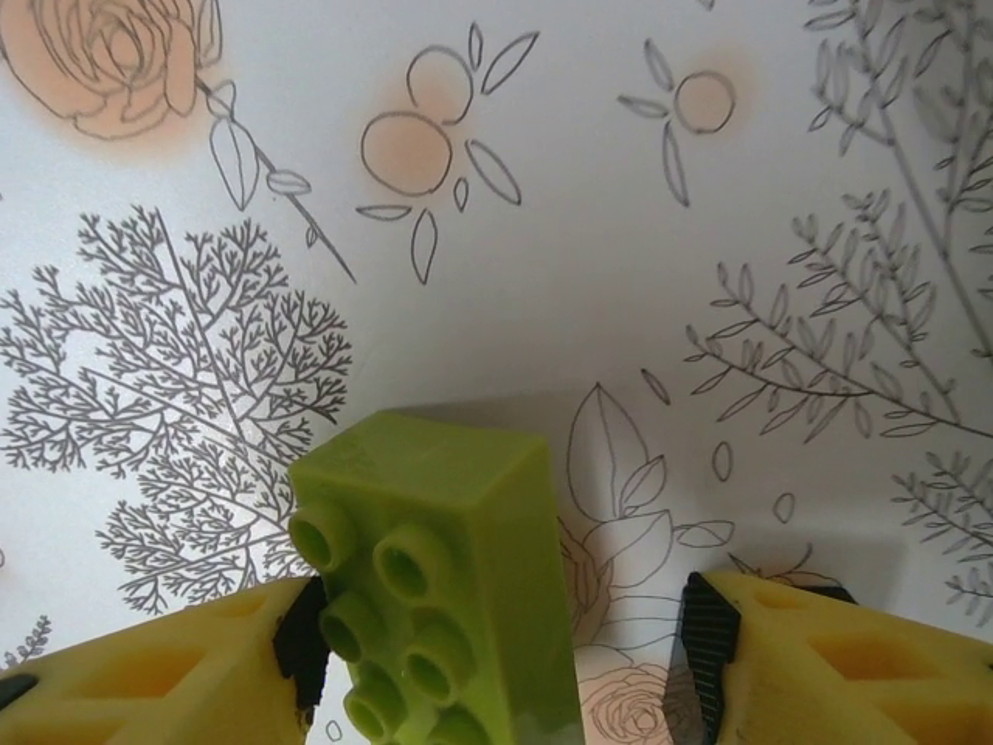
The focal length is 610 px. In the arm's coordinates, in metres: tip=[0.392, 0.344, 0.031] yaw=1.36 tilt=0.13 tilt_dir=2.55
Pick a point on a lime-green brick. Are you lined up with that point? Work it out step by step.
Lime-green brick: at (442, 590)
Where the gripper would land: (508, 602)
Gap right in the image ≈ -0.009 m
Gap up in the image ≈ 0.013 m
Image right, in the arm's axes = (cos(yaw), sin(yaw)) = (cos(1.36), sin(1.36)) = (0.209, 0.978)
Image up, in the arm's axes = (-sin(yaw), cos(yaw)) = (-0.978, 0.209)
Move = gap right * image right + gap up * image up = -0.009 * (0.209, 0.978) + 0.013 * (-0.978, 0.209) = (-0.015, -0.006) m
Goal = tip + move = (0.392, 0.344) + (-0.015, -0.006) = (0.377, 0.338) m
Distance to move = sqrt((-0.015)^2 + (-0.006)^2) = 0.016 m
Lined up (within 0.02 m)? 0.016 < 0.02, so yes
